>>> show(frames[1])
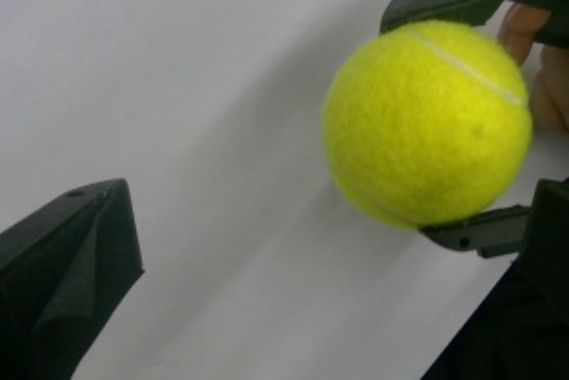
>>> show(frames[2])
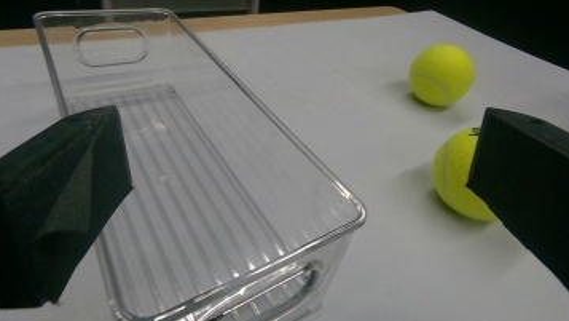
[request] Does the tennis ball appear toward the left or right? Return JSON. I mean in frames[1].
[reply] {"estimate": "right"}
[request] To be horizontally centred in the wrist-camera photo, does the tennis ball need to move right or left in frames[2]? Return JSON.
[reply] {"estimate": "left"}
